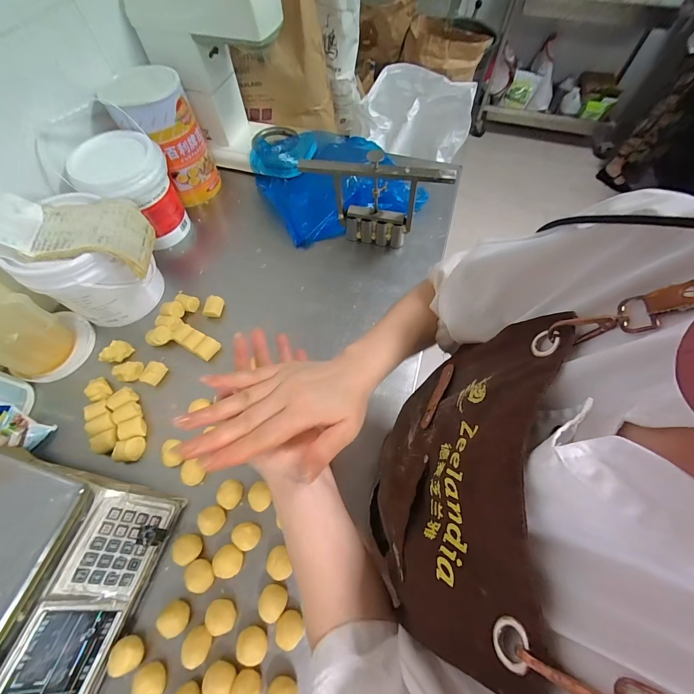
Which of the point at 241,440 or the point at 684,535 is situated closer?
the point at 684,535

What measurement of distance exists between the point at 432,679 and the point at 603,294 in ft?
0.903

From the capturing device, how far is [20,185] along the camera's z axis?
643mm

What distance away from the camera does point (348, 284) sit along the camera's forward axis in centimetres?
77.3

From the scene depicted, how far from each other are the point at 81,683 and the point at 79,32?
1.131m

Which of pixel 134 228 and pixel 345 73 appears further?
pixel 345 73

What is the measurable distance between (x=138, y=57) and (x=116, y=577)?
1.072m

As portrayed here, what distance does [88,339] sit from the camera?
2.246 ft

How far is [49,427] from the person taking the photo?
0.608 meters

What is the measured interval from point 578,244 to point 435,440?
187mm

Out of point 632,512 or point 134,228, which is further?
point 134,228

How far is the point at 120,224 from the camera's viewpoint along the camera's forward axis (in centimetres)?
59.0

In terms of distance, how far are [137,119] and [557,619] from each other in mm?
984

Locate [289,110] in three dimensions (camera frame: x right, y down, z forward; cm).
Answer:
(-18.1, -74.6, 99.0)

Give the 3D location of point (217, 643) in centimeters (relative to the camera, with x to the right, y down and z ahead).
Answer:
(-19.4, 44.2, 46.7)

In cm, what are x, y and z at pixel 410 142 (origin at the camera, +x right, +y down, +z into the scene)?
(22.7, -72.4, 111.1)

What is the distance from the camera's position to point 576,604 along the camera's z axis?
6.00 inches

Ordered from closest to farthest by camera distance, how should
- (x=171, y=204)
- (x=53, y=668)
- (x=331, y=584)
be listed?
(x=331, y=584) → (x=53, y=668) → (x=171, y=204)

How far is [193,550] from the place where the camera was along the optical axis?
0.504m

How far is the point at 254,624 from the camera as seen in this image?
47.4 cm

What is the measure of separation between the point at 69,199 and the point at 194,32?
0.456 metres

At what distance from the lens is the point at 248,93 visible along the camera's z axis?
36.40 inches

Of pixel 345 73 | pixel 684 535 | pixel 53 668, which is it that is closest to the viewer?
pixel 684 535
